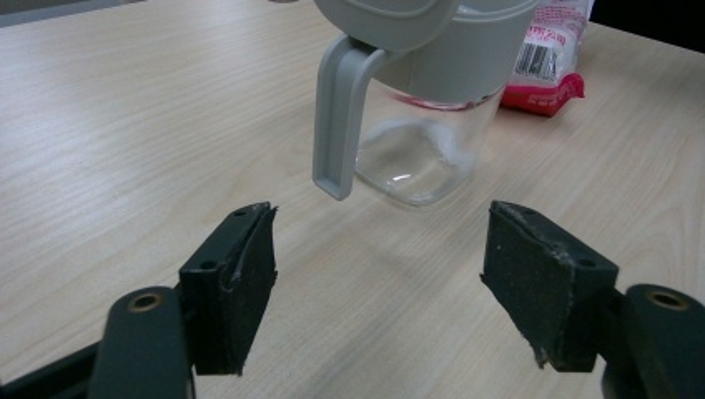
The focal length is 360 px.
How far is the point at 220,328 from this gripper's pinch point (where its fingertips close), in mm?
59

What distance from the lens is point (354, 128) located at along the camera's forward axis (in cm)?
15.2

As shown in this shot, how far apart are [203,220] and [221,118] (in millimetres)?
96

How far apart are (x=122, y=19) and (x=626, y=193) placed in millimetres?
481

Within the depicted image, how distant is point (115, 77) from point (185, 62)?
5.6 cm

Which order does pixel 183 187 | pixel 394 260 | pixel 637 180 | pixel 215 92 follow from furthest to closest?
pixel 215 92 > pixel 637 180 > pixel 183 187 > pixel 394 260

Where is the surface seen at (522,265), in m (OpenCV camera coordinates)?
(0.040, 0.015, 0.084)

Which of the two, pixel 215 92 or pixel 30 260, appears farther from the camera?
pixel 215 92

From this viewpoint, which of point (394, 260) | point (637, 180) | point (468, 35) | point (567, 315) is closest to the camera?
point (567, 315)

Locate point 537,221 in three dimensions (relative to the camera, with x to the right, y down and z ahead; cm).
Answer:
(4.4, 0.5, 8.6)

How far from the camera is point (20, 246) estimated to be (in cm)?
17.2

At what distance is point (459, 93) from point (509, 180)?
0.320ft

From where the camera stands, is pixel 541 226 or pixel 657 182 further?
pixel 657 182

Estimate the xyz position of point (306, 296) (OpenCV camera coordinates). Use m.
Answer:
(-0.021, 0.044, 0.164)

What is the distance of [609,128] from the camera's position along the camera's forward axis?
28.1cm

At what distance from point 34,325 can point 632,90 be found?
45.7 centimetres

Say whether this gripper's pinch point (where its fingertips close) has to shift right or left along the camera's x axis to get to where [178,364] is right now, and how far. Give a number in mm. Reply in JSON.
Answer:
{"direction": "left", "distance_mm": 35}

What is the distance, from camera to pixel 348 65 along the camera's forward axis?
14.3cm

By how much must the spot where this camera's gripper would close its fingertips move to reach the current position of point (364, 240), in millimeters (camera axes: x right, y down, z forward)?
(-3, 14, 75)

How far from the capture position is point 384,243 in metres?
0.188

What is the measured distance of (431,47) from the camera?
0.142 meters

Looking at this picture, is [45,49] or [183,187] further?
[45,49]

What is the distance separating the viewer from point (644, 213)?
21.5 centimetres

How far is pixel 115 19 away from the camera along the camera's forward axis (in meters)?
0.376

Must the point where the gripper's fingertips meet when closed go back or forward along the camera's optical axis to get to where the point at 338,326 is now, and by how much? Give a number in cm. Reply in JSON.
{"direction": "forward", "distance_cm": 4.1}

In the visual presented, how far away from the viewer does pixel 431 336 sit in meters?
0.154

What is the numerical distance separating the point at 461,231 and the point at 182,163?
0.170m
